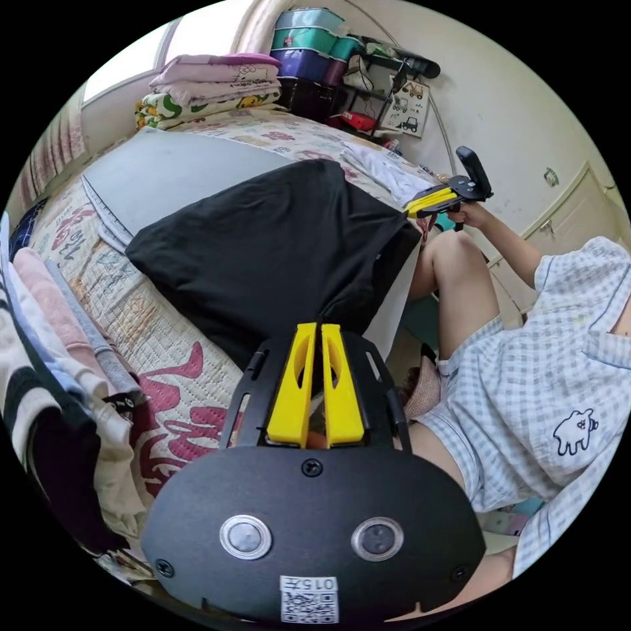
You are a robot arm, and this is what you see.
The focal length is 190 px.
The spot at pixel [315, 166] lies at roughly 403mm from the camera.
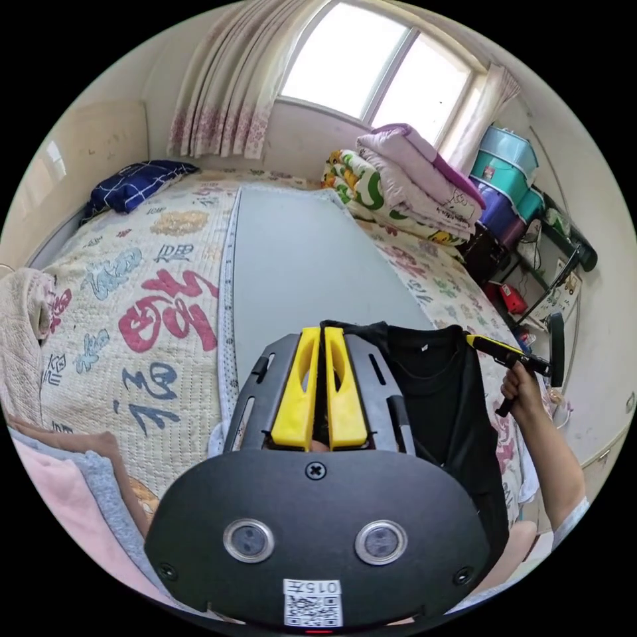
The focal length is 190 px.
The spot at pixel [335, 298] lies at roughly 378mm from the camera.
